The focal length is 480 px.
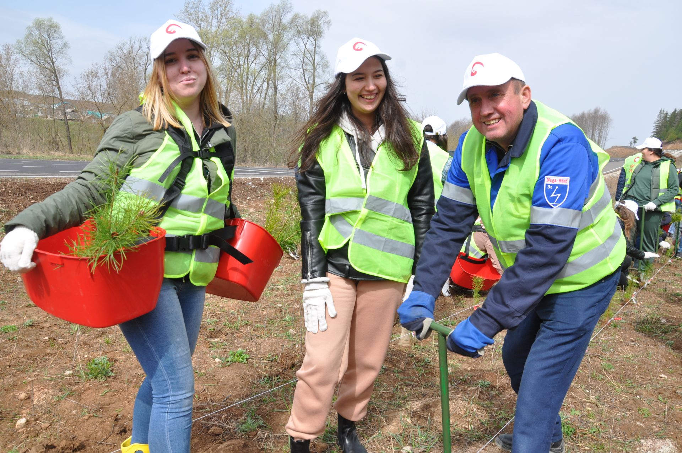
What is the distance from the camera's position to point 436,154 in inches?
176

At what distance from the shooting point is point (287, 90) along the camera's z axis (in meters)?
28.1

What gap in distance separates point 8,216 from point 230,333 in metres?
4.52

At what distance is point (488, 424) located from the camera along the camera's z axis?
290 cm

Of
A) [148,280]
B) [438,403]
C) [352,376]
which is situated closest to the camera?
[148,280]

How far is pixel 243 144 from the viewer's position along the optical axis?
28.0 metres

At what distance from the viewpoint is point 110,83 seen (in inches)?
990

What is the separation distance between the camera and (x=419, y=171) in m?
2.30

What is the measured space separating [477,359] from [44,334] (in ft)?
11.0

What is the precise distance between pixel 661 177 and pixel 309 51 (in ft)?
78.0

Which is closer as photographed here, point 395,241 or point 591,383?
point 395,241

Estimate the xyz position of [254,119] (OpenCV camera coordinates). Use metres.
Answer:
(-5.05, -6.26, 28.23)

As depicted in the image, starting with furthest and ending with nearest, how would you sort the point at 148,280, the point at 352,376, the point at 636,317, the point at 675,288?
the point at 675,288
the point at 636,317
the point at 352,376
the point at 148,280

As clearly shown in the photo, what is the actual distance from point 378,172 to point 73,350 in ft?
8.89

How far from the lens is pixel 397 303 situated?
2314mm

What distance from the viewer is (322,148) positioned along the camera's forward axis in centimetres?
220

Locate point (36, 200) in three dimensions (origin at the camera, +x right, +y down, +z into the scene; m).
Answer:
(-4.60, -0.39, 7.31)

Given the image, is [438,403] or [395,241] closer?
[395,241]

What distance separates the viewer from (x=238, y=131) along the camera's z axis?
90.8 feet

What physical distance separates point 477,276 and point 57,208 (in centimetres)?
433

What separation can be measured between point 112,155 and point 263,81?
28.0 meters

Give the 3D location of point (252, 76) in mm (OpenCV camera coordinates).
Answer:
(-5171, -8731, 28125)

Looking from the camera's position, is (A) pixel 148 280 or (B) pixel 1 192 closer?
(A) pixel 148 280
